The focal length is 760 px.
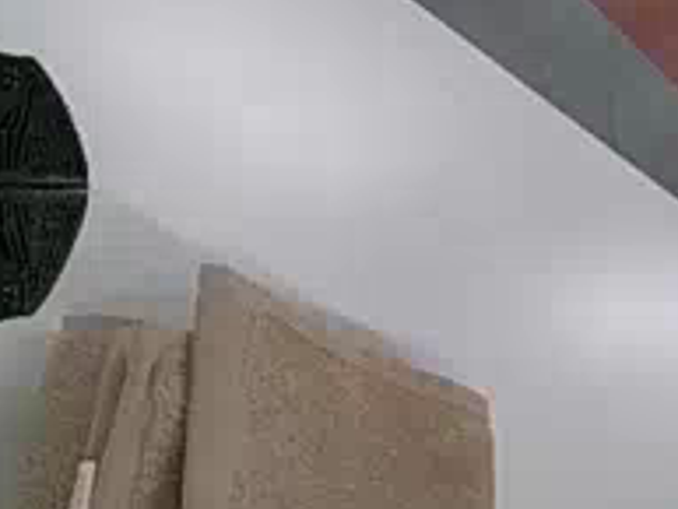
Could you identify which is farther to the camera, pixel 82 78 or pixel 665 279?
pixel 665 279

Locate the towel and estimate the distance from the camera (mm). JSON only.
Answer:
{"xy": [342, 472], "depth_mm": 275}

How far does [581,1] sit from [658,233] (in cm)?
211.2

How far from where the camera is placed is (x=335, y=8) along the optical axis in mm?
381

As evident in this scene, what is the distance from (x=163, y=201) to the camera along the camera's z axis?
0.292 metres

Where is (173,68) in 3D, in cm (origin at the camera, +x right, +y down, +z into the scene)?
(-6.8, -7.6, 30.6)

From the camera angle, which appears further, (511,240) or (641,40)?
(641,40)

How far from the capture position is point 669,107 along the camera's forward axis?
2.742 m

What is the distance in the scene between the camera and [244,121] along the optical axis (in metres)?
0.326

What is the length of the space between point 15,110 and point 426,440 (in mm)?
212

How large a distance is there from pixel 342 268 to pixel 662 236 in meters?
0.351

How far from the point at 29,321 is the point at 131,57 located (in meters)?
0.110

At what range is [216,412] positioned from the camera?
9.56 inches

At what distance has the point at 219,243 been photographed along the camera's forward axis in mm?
306

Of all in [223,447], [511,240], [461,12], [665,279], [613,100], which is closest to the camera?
[223,447]

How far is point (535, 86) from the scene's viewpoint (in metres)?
2.146

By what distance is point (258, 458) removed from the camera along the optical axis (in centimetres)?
25.0

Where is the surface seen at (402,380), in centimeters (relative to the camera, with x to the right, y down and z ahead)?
(2.5, 4.9, 30.7)
